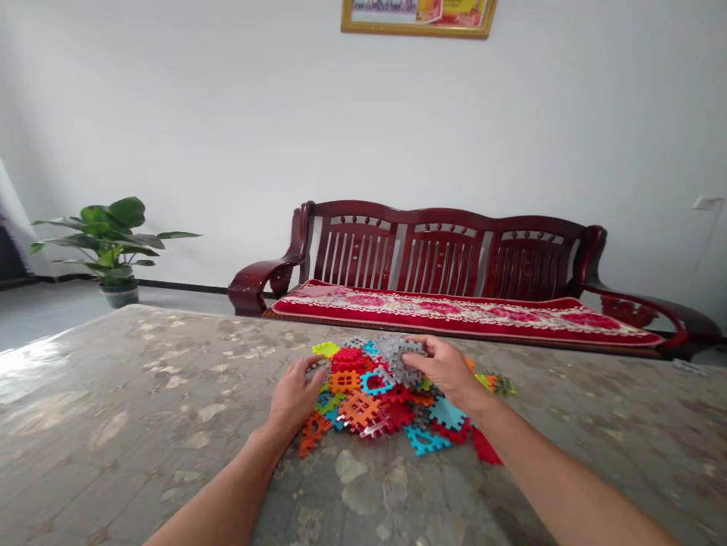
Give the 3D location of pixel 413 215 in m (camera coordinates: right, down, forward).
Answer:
(0.291, -0.439, 1.345)

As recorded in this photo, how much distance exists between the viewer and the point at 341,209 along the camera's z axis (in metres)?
1.353

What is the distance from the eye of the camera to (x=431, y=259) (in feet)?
4.571

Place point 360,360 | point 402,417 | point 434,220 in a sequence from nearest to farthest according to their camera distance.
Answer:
point 402,417 → point 360,360 → point 434,220

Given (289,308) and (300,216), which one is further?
(300,216)

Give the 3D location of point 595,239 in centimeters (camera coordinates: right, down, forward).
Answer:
(126.5, -24.1, 124.7)

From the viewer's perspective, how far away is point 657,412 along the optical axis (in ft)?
1.434

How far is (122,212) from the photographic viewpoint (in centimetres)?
141.4

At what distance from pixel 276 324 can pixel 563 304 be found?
153.9 centimetres

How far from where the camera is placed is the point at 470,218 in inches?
53.41

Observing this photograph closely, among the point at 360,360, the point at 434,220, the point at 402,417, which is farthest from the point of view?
the point at 434,220

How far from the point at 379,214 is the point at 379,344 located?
1.126m

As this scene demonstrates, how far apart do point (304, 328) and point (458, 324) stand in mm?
623

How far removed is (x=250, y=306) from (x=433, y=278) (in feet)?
3.208

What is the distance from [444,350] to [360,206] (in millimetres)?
1185

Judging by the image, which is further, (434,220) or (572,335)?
(434,220)

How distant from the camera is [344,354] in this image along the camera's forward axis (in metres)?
0.498

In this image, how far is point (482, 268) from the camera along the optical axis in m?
1.402

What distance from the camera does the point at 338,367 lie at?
46.3 cm

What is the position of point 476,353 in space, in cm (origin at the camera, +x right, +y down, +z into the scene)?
(28.1, 26.2, 58.3)

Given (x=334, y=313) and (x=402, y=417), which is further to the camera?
(x=334, y=313)

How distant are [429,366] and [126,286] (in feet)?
6.843

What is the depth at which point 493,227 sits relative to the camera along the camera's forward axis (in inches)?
53.10
